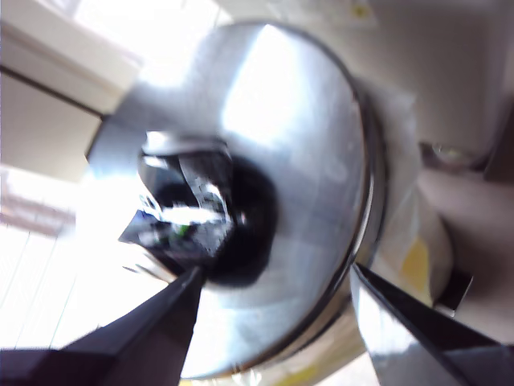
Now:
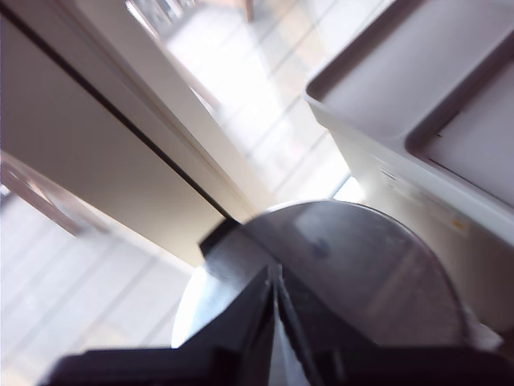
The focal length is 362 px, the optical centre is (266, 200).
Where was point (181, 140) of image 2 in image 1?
[17, 41]
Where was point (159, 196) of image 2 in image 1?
[25, 118]
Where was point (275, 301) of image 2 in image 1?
on the gripper
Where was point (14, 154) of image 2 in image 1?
out of view
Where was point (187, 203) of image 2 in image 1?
[69, 121]
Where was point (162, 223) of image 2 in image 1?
[48, 151]
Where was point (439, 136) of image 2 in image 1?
out of view
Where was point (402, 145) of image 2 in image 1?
out of view
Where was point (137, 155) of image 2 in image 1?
out of view
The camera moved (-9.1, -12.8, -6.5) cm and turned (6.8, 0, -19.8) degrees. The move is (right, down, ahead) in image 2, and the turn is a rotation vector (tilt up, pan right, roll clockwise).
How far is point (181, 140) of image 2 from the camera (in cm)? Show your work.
In image 1: (17, 41)
Lens distortion: small
With the camera's turn undone = (17, 41) rotated by (-6.8, 0, 19.8) degrees = (88, 20)
Disparity in y = 20 - 140 = -120 px
Pixels from centre = 20 - 200 = -180 px
Depth = (focal length × move down - pixels from centre × move ahead) / disparity = (362 × (-12.8) - (-180) × (-6.5)) / (-120) = (-4633.6 - 1170) / (-120) = -5803.6 / (-120) = 48.4 cm
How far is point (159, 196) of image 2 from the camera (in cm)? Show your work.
In image 1: (25, 118)
Lens distortion: small
With the camera's turn undone = (25, 118) rotated by (-6.8, 0, 19.8) degrees = (66, 88)
Disparity in y = 88 - 196 = -108 px
Pixels from centre = 88 - 200 = -112 px
Depth = (focal length × move down - pixels from centre × move ahead) / disparity = (362 × (-12.8) - (-112) × (-6.5)) / (-108) = (-4633.6 - 728) / (-108) = -5361.6 / (-108) = 49.6 cm
